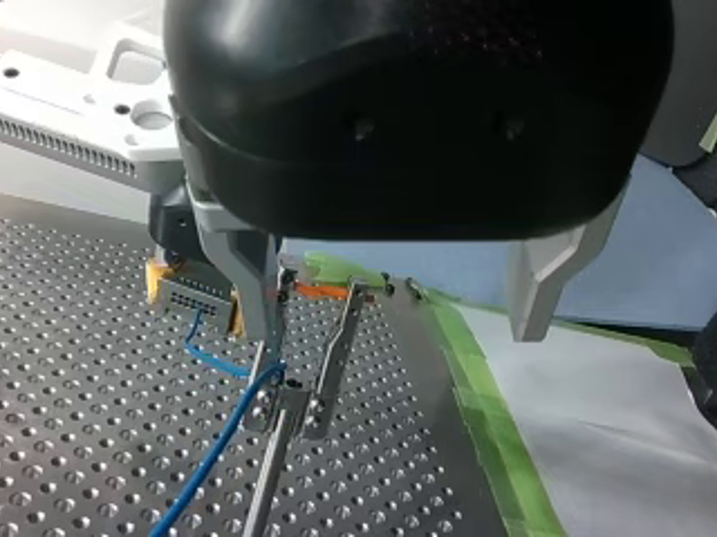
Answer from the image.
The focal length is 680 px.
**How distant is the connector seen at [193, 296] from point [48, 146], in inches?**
Approximately 5.6 inches.

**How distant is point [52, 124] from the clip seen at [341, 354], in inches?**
Approximately 5.3 inches.

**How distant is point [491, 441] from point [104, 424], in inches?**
Approximately 10.2 inches.

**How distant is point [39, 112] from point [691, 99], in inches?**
Approximately 43.1 inches.

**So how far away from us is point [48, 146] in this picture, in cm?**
Approximately 26.0 centimetres.

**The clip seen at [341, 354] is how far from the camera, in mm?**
Approximately 234 millimetres.

